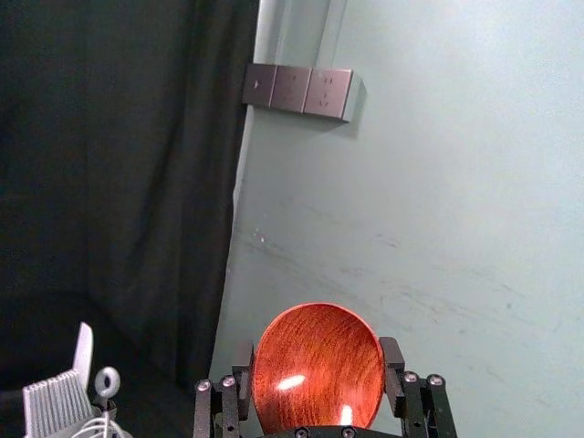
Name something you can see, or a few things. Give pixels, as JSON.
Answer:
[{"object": "spoon", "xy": [318, 370]}]

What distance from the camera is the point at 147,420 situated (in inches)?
20.85

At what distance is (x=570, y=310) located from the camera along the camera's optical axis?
510mm

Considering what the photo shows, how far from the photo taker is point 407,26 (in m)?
0.62

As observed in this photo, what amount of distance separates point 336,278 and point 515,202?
34.8cm

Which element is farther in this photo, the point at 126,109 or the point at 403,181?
the point at 126,109

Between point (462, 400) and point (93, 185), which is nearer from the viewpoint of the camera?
point (462, 400)

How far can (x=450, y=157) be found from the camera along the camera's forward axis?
0.59m

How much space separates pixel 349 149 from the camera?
70.1 cm

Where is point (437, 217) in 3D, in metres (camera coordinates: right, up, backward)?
(0.249, 0.004, -0.611)

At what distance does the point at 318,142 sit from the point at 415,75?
220 millimetres

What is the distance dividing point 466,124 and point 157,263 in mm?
705

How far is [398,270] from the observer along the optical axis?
0.66m

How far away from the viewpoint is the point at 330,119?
2.359 ft

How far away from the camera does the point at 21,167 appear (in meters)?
0.63

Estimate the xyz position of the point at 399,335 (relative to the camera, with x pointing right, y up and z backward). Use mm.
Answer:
(199, -214, -664)

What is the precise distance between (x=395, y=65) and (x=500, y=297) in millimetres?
429

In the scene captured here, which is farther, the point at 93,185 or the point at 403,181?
the point at 93,185
